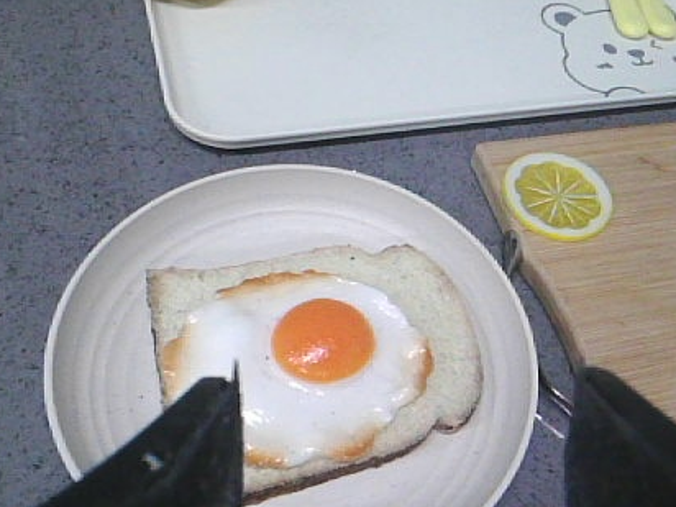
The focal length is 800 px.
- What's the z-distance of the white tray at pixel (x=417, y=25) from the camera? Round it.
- 20 inches
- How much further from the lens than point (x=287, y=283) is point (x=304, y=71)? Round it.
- 5 inches
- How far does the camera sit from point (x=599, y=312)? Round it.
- 15 inches
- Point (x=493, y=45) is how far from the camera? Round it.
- 20 inches
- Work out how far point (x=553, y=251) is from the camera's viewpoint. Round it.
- 15 inches
